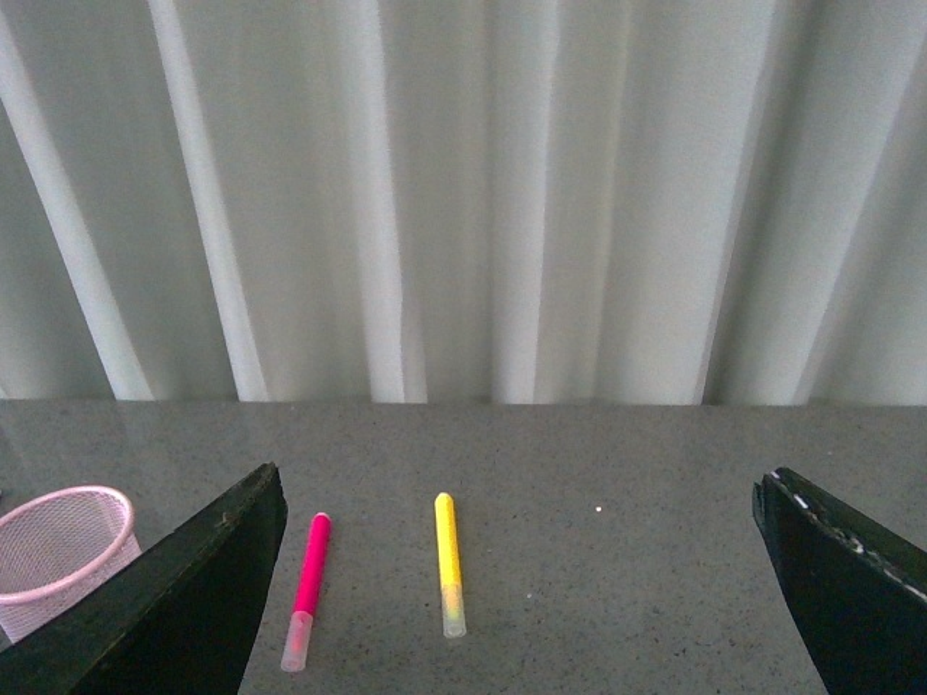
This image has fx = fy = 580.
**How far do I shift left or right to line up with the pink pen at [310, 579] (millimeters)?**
left: 122 mm

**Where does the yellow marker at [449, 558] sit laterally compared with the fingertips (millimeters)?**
left: 20 mm

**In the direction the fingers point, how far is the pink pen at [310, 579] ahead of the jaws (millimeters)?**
207 mm

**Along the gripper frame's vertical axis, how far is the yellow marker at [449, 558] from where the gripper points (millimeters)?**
down: 283 mm

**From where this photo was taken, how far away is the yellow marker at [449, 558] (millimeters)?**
437 mm

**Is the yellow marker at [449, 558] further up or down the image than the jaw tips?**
down

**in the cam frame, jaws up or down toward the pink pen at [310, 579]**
down

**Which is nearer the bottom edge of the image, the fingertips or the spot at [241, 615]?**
the spot at [241, 615]

